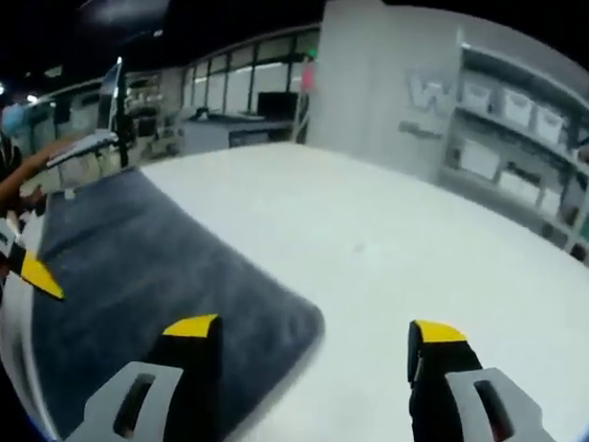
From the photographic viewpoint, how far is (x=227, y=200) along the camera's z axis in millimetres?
428

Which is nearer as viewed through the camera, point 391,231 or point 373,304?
point 373,304

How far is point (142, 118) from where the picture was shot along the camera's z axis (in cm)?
339.7

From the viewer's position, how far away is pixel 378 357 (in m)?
0.167

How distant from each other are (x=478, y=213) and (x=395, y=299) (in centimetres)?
55.2

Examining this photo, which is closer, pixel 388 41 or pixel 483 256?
pixel 483 256

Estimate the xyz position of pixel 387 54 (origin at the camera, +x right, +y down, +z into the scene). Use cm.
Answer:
(100.1, -186.8, 182.5)

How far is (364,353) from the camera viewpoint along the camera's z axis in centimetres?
17.2

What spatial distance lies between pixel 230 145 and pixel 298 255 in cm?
212.9

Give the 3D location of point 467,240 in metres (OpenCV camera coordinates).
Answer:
(0.365, 0.041, 0.368)

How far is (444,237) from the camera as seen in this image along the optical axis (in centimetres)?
37.1

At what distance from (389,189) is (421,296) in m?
0.416

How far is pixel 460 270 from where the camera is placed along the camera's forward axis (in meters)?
0.280

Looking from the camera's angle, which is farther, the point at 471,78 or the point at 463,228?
the point at 471,78

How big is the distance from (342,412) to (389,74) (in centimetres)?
271.5

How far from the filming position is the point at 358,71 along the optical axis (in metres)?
2.076

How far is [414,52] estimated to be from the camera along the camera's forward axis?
5.407ft

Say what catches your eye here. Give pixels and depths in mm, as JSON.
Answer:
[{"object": "grey towel", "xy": [138, 284], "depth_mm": 207}]
